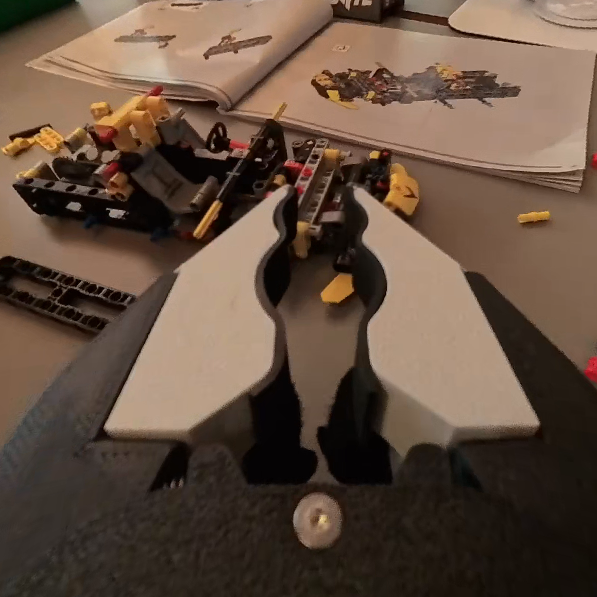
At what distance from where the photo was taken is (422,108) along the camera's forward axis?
0.30 metres

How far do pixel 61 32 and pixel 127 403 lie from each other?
577 mm

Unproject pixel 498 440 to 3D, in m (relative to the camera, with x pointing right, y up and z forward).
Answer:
(0.030, -0.021, 0.065)

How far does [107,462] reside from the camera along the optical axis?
0.07 m

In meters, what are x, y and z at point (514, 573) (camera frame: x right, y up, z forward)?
(0.024, -0.029, 0.049)

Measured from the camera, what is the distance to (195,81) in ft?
1.07

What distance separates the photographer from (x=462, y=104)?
0.967ft

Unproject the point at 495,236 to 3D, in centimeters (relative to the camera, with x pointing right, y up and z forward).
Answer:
(11.2, 3.6, 22.4)

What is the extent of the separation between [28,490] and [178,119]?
0.23 m

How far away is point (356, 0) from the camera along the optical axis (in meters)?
0.39

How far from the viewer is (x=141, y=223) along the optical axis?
25.1cm

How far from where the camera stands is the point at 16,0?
0.48m

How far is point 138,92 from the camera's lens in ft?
1.19

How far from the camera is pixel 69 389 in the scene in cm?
7.6
